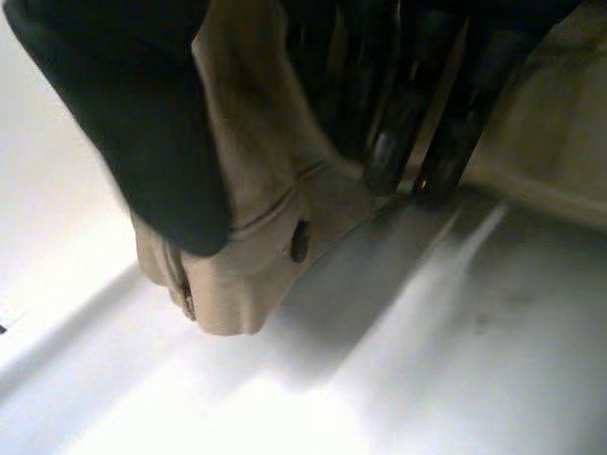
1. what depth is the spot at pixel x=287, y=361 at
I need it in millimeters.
roughly 251 millimeters
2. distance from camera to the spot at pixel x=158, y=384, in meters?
roughly 0.276 meters
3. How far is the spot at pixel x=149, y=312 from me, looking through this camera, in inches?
roughly 12.5 inches
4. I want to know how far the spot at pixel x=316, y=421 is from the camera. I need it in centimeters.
roughly 22.4 centimeters
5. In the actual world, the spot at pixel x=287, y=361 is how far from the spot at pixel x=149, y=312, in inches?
roughly 5.3 inches
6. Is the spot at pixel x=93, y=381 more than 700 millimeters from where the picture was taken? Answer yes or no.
no
